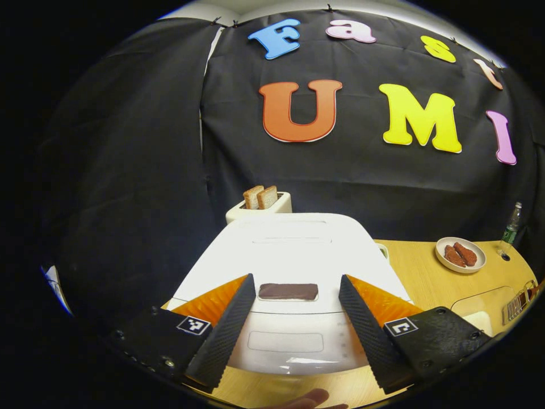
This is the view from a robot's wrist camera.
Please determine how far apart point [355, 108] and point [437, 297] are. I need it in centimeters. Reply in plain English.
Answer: Straight-line distance, point [355, 108] to point [437, 297]: 65.4 cm.
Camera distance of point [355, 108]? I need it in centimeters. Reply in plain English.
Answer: By my estimate, point [355, 108] is 47.6 cm from the camera.
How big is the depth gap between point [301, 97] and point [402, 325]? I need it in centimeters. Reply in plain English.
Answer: Taking point [402, 325] as the reference, point [301, 97] is farther away by 47.6 cm.
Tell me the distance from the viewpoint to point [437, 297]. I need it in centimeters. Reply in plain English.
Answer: Relative to the camera, point [437, 297] sits at a depth of 20.3 cm.
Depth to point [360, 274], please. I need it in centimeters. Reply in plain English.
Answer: From the lens, point [360, 274] is about 15.5 cm away.
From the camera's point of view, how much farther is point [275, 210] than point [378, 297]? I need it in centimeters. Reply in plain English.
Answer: Relative to the camera, point [275, 210] is deeper than point [378, 297] by 30.6 cm.
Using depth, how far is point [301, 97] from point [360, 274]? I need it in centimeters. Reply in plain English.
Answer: In the real scene, point [301, 97] and point [360, 274] are separated by 62.7 cm, point to point.
